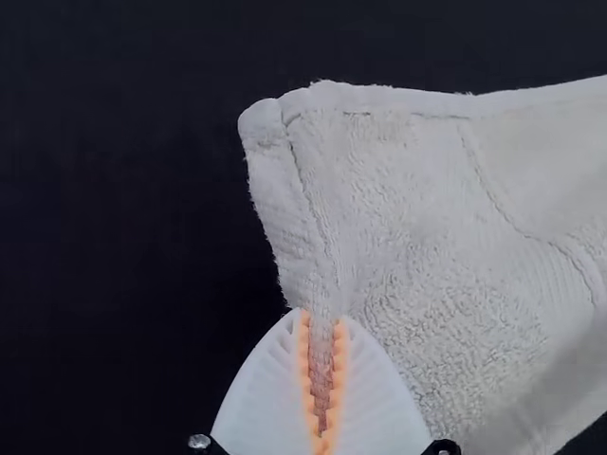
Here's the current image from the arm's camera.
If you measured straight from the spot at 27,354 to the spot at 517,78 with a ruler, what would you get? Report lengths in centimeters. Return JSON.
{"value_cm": 25.9}
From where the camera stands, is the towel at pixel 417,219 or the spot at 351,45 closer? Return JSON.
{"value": "towel at pixel 417,219"}
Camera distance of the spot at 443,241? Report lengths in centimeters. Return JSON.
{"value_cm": 15.1}
